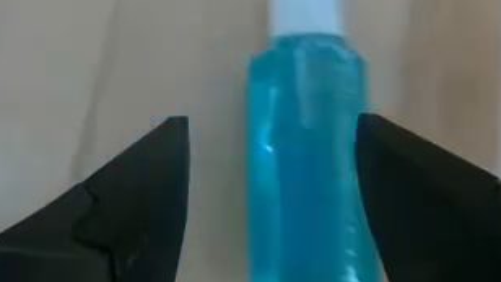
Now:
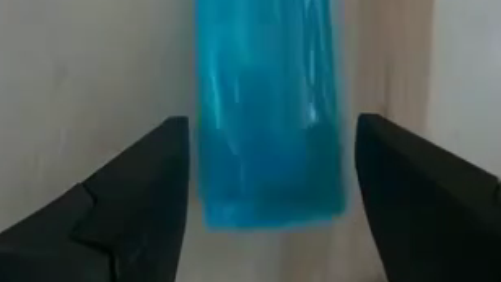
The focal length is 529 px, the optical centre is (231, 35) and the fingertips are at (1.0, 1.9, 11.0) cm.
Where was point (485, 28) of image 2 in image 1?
out of view
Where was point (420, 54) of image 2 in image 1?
[492, 140]
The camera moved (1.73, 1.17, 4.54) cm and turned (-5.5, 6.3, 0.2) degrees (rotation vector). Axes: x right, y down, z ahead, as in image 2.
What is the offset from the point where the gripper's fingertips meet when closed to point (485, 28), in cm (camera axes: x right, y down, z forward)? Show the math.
Match in image 1: out of view, so can't triangulate
Depth ≈ 15.3 cm
Right of the camera = (x − centre x) × depth / focal length = (485 − 231) × 15.3 / 529 = 7.3 cm
Down from the camera = (y − centre y) × depth / focal length = (28 − 35) × 15.3 / 529 = -0.2 cm
Offset = (right, down, depth) − fingertips = (7.3, -0.2, 15.3) − (1.0, 1.9, 11.0) = (6.3, -2.1, 4.3) cm
Between the fingers? no
